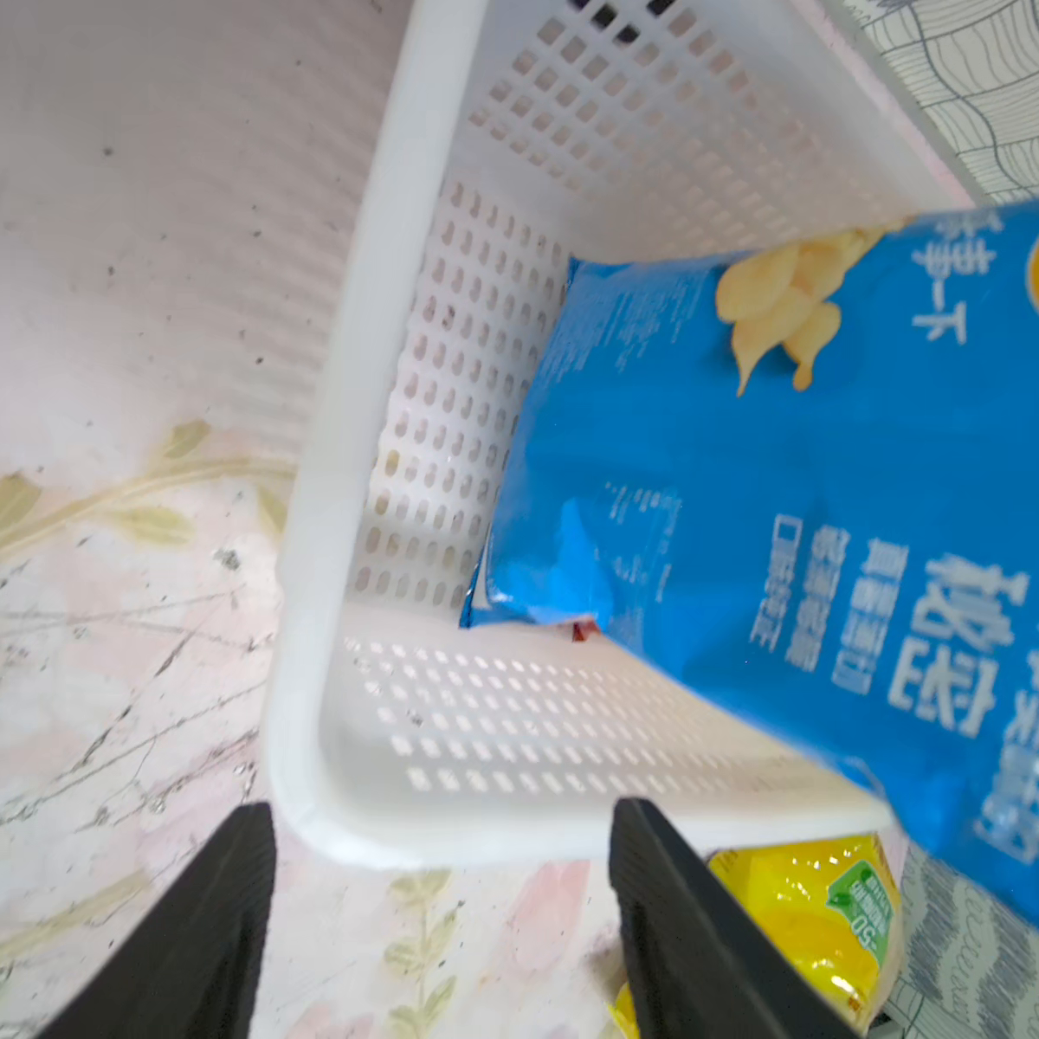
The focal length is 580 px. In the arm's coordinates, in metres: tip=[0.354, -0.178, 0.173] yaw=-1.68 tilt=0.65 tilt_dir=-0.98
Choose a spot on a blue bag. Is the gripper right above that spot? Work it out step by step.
Blue bag: pixel (941, 550)
Spot straight below the gripper: (247, 620)
Offset right in the picture ≈ 0.110 m
Offset up in the picture ≈ 0.038 m
Picture right, in the arm's axes = (cos(yaw), sin(yaw)) = (cos(-1.68), sin(-1.68)) = (-0.109, -0.994)
Picture up, in the arm's axes = (-sin(yaw), cos(yaw)) = (0.994, -0.109)
Move = offset right × picture right + offset up × picture up = 0.110 × (-0.109, -0.994) + 0.038 × (0.994, -0.109) = (0.026, -0.113) m
New position = tip + move = (0.354, -0.178) + (0.026, -0.113) = (0.380, -0.291) m
Length of the move = √(0.026² + (-0.113)²) = 0.116 m
Lined up (within 0.02 m)? 0.116 ≥ 0.02, so no
